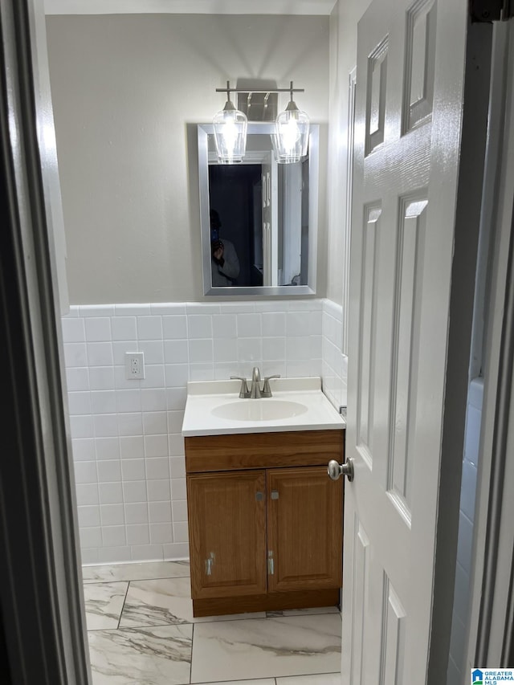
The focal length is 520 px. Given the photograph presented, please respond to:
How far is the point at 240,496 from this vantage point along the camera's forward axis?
85.7 inches

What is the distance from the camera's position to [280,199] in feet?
8.05

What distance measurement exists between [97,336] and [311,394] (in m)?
1.07

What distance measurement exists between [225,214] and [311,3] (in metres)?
0.95

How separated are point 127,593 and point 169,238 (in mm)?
1694

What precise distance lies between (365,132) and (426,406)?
0.71m

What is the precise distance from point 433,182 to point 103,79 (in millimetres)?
1949

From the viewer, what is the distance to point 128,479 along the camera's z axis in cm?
261

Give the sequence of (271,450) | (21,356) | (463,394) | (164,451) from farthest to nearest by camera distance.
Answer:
(164,451) > (271,450) > (463,394) > (21,356)

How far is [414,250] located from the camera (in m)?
0.99

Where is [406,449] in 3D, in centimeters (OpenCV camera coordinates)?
(30, 22, 106)

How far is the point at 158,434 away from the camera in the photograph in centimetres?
258

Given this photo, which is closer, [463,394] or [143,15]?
[463,394]

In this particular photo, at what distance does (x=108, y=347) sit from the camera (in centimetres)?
250

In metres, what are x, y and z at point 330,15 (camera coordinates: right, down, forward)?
(0.32, -1.44, 2.30)

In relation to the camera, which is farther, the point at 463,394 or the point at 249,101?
the point at 249,101

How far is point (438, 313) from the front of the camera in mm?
854

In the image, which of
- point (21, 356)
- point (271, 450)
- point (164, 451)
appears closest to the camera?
point (21, 356)

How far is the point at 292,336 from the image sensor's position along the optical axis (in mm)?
2590

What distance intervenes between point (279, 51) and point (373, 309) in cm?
164

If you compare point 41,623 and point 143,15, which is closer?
point 41,623

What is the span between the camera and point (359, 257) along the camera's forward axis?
4.48ft

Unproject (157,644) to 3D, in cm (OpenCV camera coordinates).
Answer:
(-41, 125, 216)
